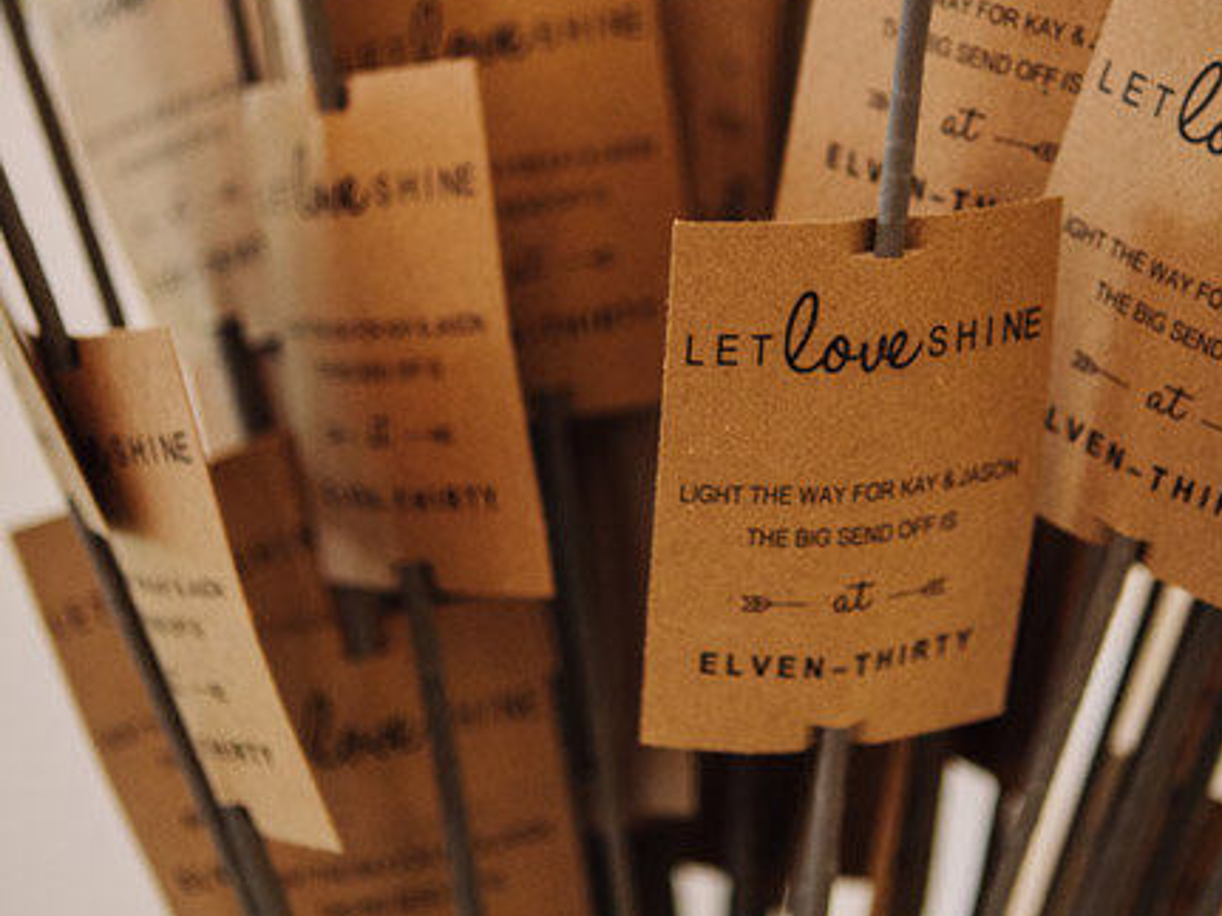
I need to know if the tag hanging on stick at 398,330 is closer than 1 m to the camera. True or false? true
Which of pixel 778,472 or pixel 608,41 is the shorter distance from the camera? pixel 778,472
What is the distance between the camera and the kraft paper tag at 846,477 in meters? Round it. 0.39 m
